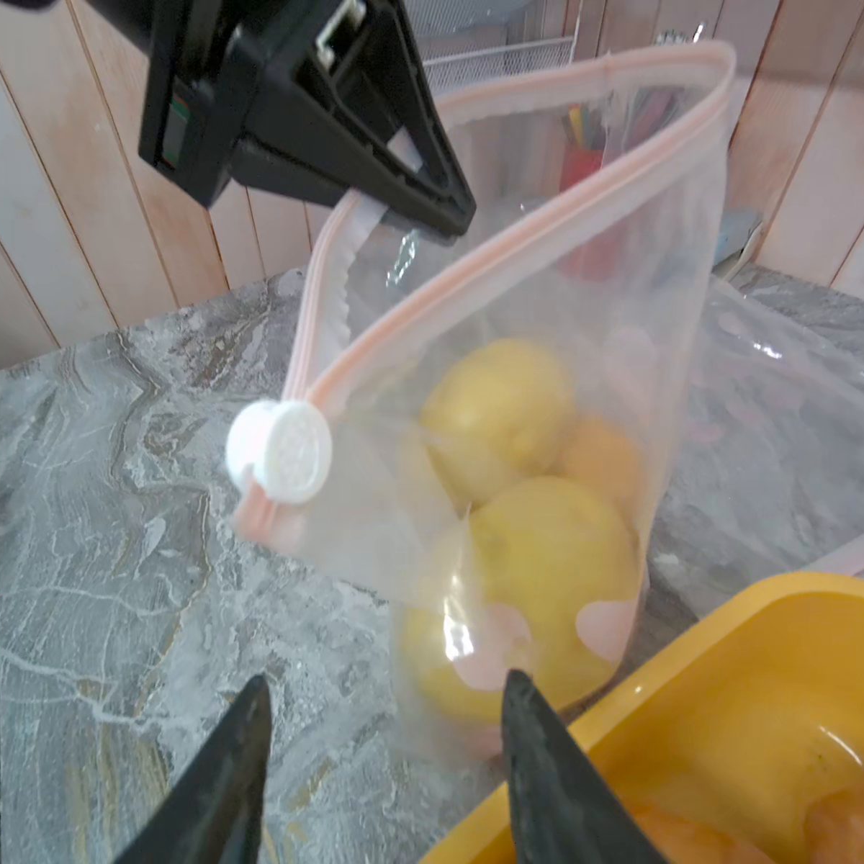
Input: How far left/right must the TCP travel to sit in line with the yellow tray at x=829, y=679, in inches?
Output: right: 7.0
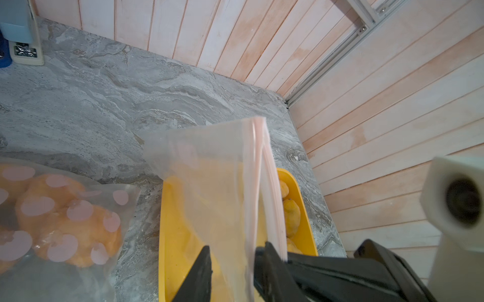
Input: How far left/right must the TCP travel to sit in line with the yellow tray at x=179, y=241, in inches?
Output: left: 4.1
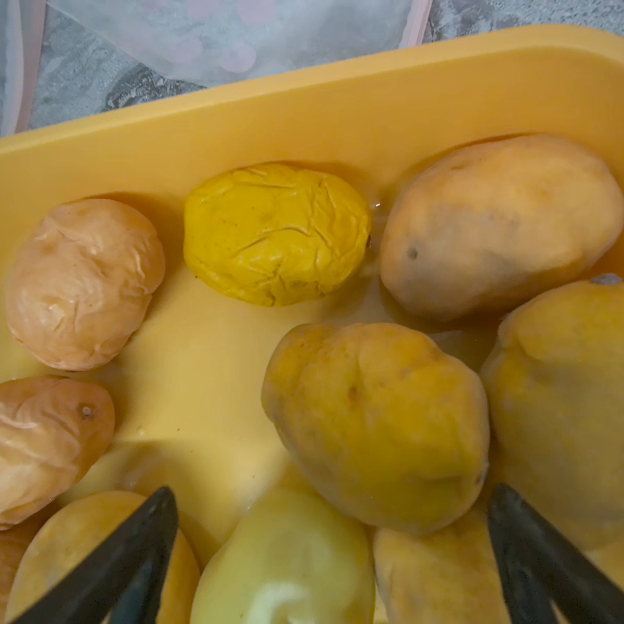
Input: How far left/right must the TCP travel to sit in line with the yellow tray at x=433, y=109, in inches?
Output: right: 1.5
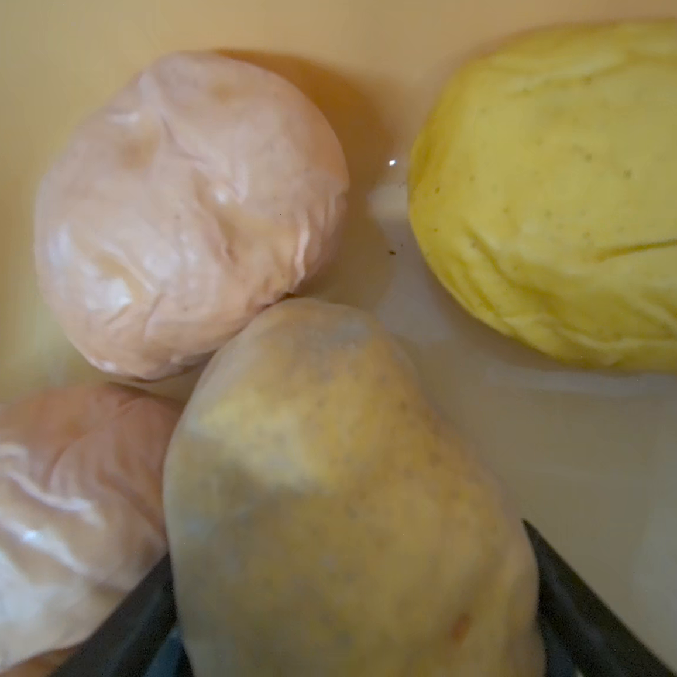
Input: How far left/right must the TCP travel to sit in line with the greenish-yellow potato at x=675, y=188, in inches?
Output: right: 1.7
